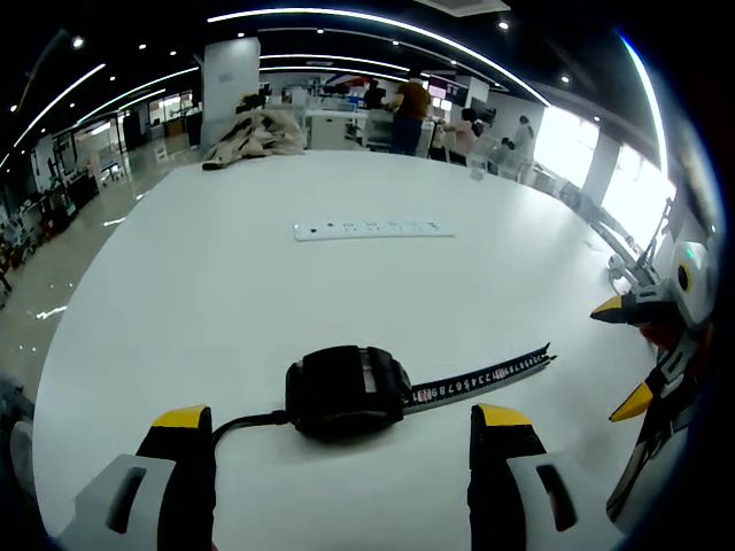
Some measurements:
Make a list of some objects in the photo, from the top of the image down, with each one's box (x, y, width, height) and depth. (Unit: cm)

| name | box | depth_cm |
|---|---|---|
| beige cloth | [202, 109, 101, 61] | 71.3 |
| white power strip | [294, 218, 160, 23] | 39.3 |
| black tape measure | [212, 343, 344, 102] | 13.1 |

